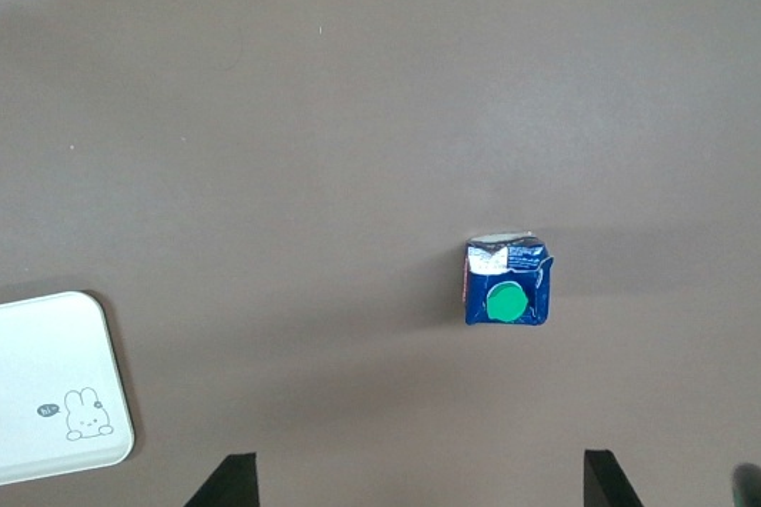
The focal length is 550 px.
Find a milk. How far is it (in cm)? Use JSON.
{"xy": [508, 286], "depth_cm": 44.7}
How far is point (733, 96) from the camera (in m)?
0.616
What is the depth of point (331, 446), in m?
0.675
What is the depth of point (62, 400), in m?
0.671
